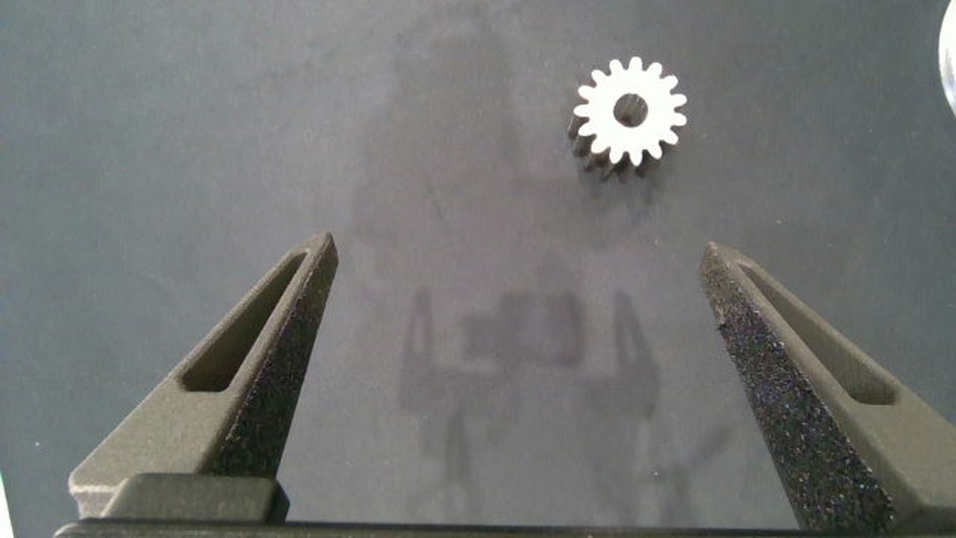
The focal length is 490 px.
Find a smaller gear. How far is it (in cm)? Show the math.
Pixel: (622, 141)
Endpoints: (594, 85), (662, 154)
Apparent span = √((662 − 594)² + (154 − 85)²) = 97 px
True span ≈ 4.5 cm
Distance from the camera = focal length × true span ÷ apparent span = 490 × 4.5 ÷ 97 = 22.7 cm
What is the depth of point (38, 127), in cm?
27.8
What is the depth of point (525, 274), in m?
0.254
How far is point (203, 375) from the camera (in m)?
0.082
